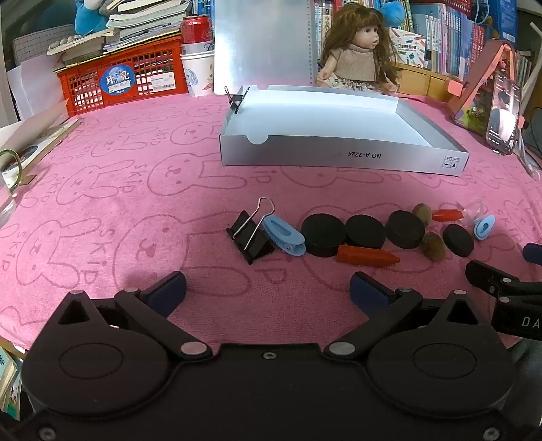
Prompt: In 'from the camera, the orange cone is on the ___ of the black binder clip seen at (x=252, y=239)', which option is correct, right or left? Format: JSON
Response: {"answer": "right"}

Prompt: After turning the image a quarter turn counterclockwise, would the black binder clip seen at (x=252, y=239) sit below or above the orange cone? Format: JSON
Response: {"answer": "below"}

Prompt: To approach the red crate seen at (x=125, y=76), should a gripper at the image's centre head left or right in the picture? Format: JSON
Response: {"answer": "left"}

